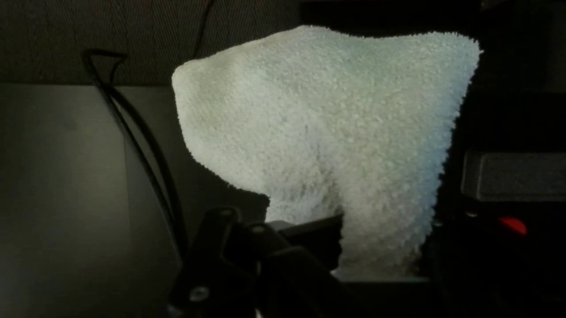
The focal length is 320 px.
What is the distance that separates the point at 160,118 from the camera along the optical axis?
0.32m

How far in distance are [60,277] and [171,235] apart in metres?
0.14

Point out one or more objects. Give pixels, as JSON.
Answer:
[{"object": "towel", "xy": [318, 115]}]

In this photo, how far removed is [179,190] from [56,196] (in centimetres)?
12.9

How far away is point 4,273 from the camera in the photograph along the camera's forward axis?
360 mm

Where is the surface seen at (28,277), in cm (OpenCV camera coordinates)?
(-28.6, 13.0, 36.2)

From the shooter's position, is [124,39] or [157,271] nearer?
[157,271]

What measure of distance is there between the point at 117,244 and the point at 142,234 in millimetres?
30

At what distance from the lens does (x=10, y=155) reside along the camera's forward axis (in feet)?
1.08

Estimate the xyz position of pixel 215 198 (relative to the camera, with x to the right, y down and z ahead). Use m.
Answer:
(-0.073, 0.040, 0.342)

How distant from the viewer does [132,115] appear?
321mm

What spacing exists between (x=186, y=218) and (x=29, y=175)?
165 mm

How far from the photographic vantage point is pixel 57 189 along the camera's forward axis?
338mm

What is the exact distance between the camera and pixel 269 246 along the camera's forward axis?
0.343 ft

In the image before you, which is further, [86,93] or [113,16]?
[113,16]

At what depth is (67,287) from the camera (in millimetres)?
366

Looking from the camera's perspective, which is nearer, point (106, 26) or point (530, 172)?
point (530, 172)

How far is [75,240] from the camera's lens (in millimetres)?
352
